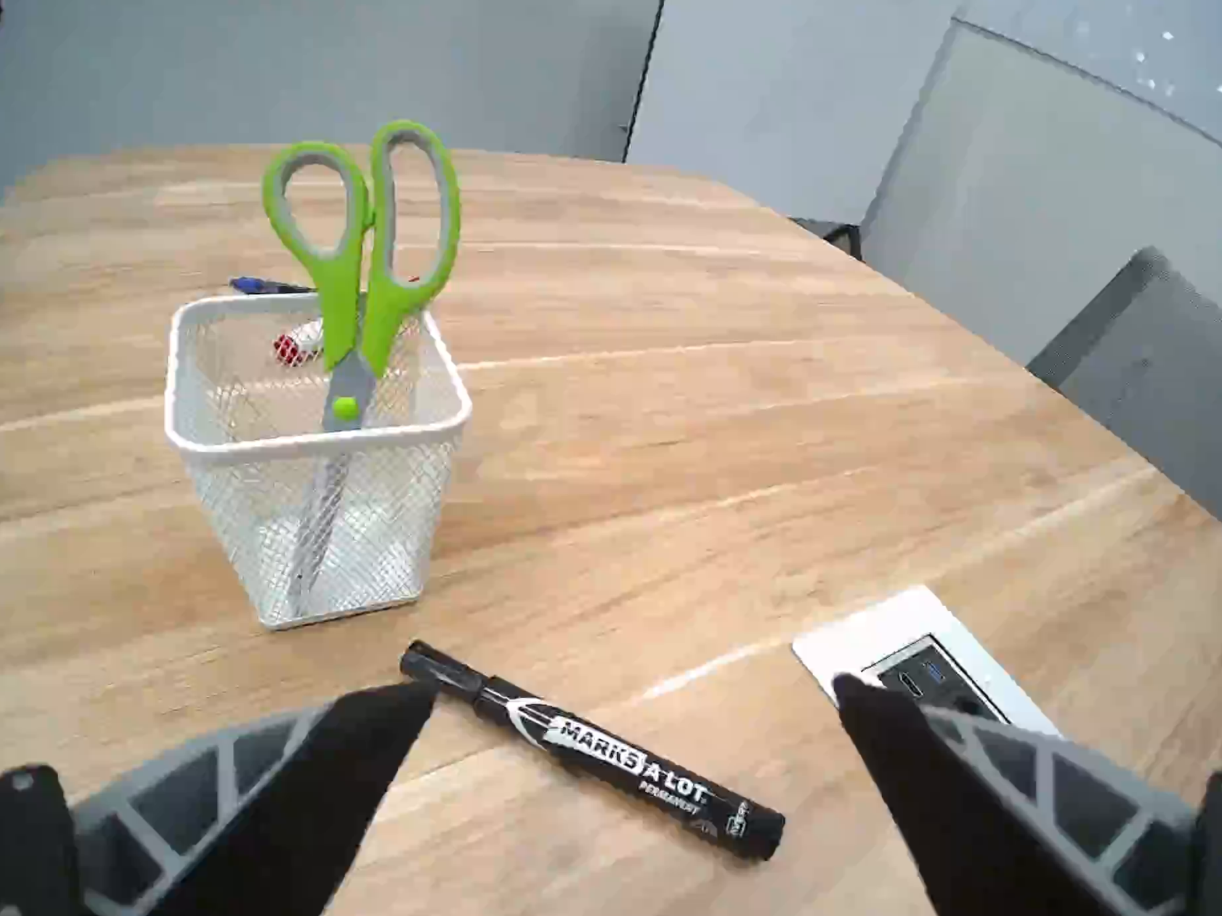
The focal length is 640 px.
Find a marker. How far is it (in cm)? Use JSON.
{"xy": [595, 750], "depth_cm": 24.3}
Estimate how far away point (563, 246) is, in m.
0.63
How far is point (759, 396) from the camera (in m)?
0.51
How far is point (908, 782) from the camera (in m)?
0.09
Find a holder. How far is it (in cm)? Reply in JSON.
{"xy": [315, 465], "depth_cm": 20.0}
